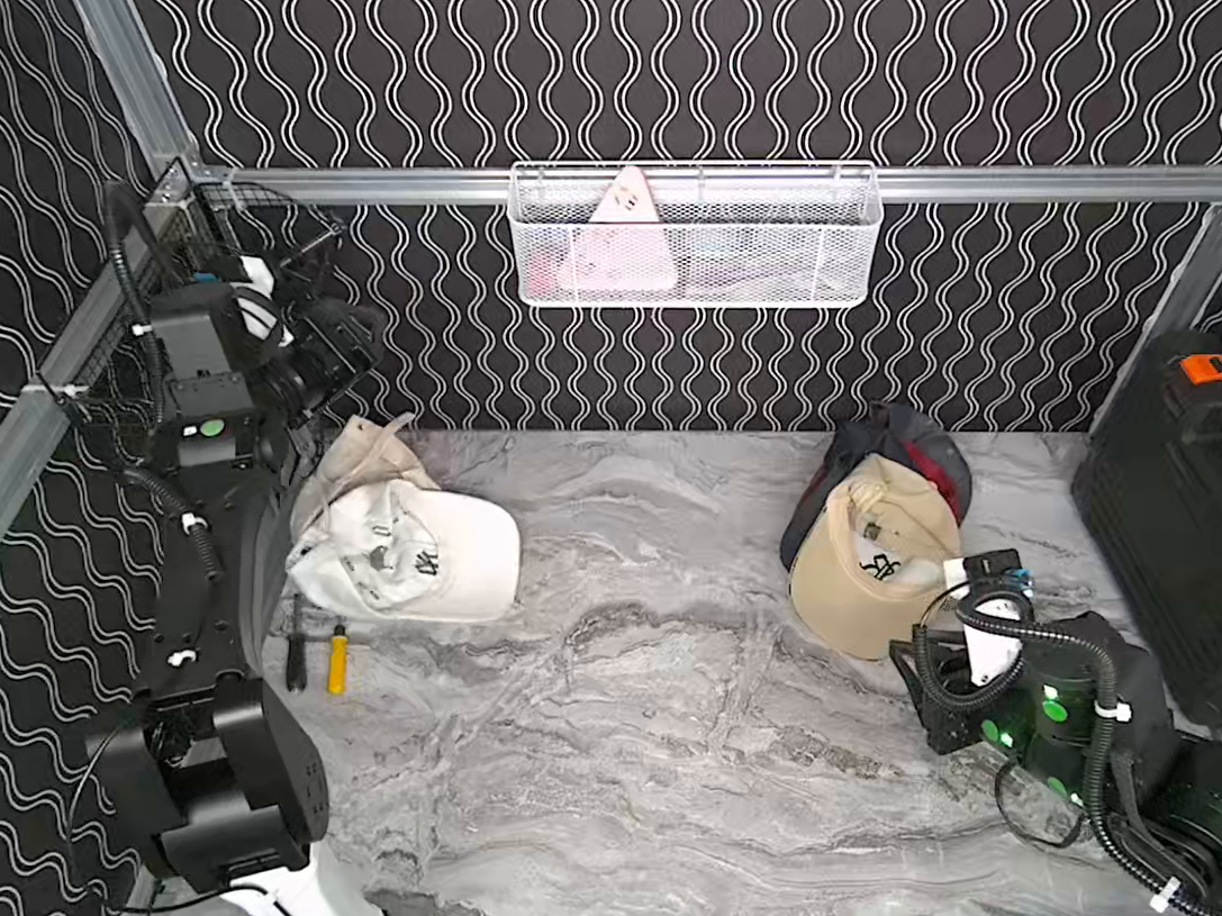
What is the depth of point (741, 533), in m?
1.12
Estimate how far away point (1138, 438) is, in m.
0.98
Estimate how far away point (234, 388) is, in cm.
61.6
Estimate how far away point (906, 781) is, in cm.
91.2
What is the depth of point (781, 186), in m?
0.93
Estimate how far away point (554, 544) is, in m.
1.11
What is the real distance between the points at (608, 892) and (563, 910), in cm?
4.7
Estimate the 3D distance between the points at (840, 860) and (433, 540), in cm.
60.6
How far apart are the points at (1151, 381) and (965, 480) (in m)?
0.26
